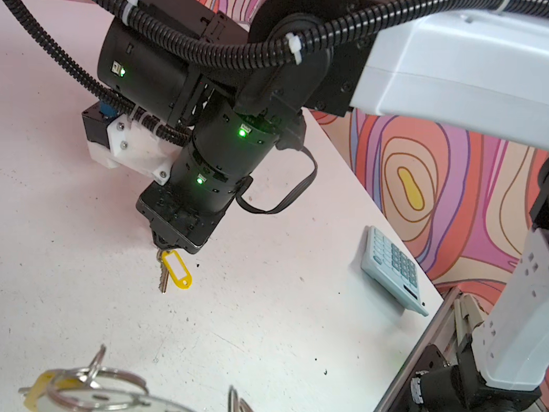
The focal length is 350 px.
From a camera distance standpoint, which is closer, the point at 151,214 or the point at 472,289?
the point at 151,214

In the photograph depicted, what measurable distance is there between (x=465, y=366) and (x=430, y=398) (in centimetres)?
7.5

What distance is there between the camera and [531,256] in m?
0.334

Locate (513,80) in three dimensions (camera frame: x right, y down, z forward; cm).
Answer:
(12.8, -6.2, 21.7)

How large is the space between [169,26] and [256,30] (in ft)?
0.166

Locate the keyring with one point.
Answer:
[65, 387]

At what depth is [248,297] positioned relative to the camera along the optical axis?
1.433 feet

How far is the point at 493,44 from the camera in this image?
8.10 inches

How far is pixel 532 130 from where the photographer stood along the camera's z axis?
0.234 m

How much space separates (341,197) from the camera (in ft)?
2.284

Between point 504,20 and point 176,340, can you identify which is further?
point 176,340

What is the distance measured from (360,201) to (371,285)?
0.182m

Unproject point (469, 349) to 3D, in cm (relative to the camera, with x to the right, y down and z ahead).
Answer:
(23.0, 16.4, 43.9)

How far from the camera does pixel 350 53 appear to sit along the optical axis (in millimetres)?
203

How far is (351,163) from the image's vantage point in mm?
866

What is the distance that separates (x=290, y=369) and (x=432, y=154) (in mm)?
528

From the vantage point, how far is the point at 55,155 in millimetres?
381

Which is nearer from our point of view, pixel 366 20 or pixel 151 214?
pixel 366 20
